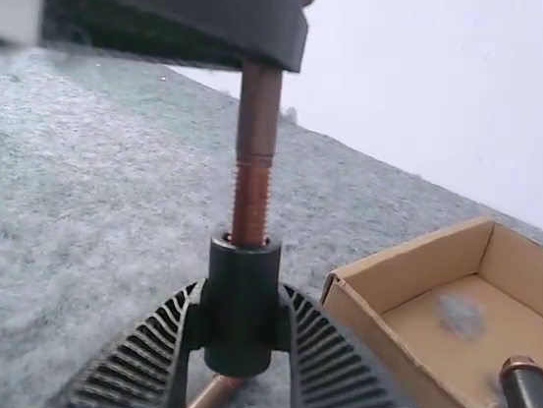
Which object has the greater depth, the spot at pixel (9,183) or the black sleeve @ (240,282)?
Ranking the spot at pixel (9,183) and the black sleeve @ (240,282) by depth, the farther comes out as the spot at pixel (9,183).
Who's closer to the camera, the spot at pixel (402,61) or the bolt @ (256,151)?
Between the spot at pixel (402,61) and the bolt @ (256,151), the one that comes first in depth is the bolt @ (256,151).
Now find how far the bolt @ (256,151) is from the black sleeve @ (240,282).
In the real scene, the black sleeve @ (240,282) and the bolt @ (256,151) are separated by 3.3 centimetres, point to point.
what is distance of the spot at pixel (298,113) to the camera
Looking through the camera, the spot at pixel (298,113) is about 51.3 centimetres away.
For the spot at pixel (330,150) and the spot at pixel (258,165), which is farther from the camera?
In terms of distance to the camera, between the spot at pixel (330,150) and the spot at pixel (258,165) the larger belongs to the spot at pixel (330,150).
